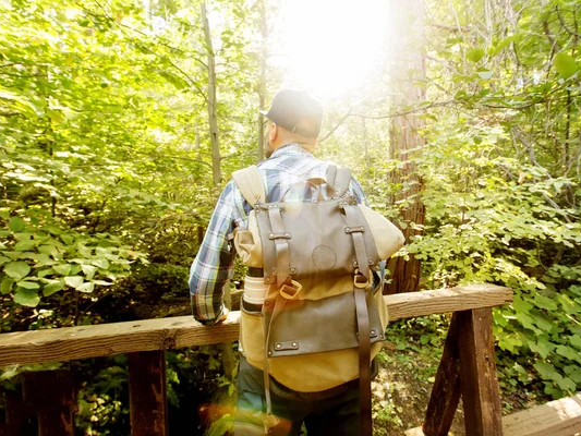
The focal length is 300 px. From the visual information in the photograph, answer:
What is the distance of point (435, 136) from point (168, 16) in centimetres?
327

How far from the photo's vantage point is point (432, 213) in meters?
4.23

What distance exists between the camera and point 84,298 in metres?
4.67

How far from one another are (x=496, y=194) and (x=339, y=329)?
356 cm

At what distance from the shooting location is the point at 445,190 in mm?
4885

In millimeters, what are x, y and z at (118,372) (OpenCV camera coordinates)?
(-2280, 2042, 3954)

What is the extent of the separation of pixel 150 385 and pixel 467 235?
4.14 metres

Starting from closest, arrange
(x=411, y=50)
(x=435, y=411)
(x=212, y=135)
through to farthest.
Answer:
(x=435, y=411) < (x=411, y=50) < (x=212, y=135)

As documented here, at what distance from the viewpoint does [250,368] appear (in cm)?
121

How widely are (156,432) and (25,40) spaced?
3.24m

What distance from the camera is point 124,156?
3809 mm

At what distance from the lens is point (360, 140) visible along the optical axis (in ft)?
33.7

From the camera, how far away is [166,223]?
3.57 m

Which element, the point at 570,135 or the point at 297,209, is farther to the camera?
the point at 570,135

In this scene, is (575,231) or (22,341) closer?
(22,341)

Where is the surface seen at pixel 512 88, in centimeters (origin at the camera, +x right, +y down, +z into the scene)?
(210, -122, 281)

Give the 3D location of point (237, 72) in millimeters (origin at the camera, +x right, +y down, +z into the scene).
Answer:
(-751, -2048, 4197)

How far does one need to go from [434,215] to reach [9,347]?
4.37 m

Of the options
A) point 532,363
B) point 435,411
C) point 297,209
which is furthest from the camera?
point 532,363

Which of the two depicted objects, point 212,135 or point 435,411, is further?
point 212,135

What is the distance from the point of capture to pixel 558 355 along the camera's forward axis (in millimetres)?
4375

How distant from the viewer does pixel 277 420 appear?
1.06 m

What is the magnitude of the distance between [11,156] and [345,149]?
9.71 meters
